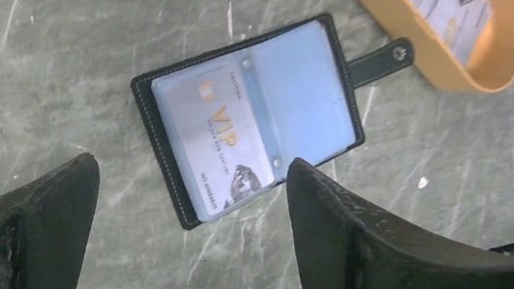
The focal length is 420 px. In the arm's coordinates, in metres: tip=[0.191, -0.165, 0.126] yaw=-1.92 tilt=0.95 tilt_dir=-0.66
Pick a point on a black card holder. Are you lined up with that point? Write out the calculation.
Black card holder: pixel (390, 58)
Spot straight below the gripper: (123, 141)
Offset right in the image ≈ 0.186 m
Offset up in the image ≈ 0.059 m
Image right, in the arm's axes = (cos(yaw), sin(yaw)) = (cos(-1.92), sin(-1.92)) = (-0.342, -0.940)
Image up, in the arm's axes = (-sin(yaw), cos(yaw)) = (0.940, -0.342)
Move = offset right * image right + offset up * image up = 0.186 * (-0.342, -0.940) + 0.059 * (0.940, -0.342) = (-0.008, -0.195) m
Target = tip + move = (0.191, -0.165) + (-0.008, -0.195) = (0.183, -0.360) m
Length of the move = sqrt((-0.008)^2 + (-0.195)^2) = 0.195 m
Lined up (within 0.02 m)? 0.195 >= 0.02, so no
